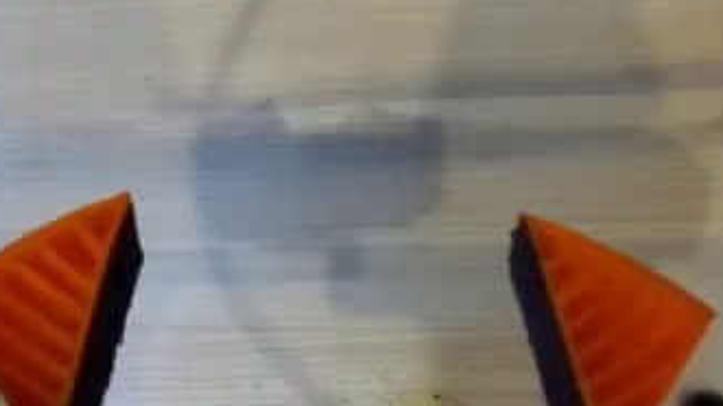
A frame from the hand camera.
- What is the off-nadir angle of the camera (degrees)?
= 17
